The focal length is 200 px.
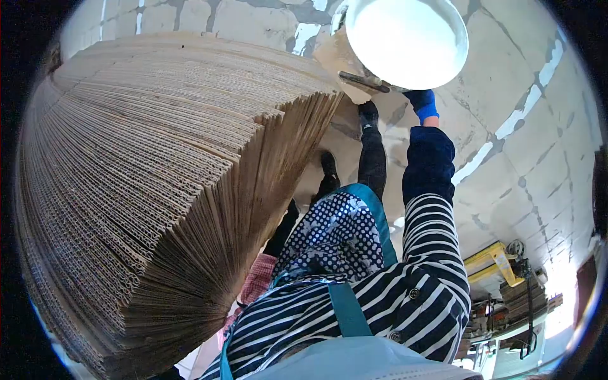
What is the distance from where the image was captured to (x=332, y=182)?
109.7 centimetres

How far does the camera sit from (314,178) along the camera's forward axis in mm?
1082

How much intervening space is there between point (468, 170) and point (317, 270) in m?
1.02

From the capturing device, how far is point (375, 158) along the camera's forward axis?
69.8cm

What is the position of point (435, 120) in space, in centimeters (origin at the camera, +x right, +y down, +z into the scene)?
(32.3, -19.0, 40.1)

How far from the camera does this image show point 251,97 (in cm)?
24.0

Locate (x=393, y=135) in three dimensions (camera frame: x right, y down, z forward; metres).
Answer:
(0.415, -0.293, 0.878)

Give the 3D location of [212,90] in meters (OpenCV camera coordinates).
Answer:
(-0.140, -0.150, 0.226)

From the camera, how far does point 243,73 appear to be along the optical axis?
0.30 meters

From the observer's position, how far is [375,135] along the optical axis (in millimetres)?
766

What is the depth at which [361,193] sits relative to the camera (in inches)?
23.53

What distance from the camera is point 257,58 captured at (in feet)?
1.53

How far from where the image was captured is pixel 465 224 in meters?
1.14
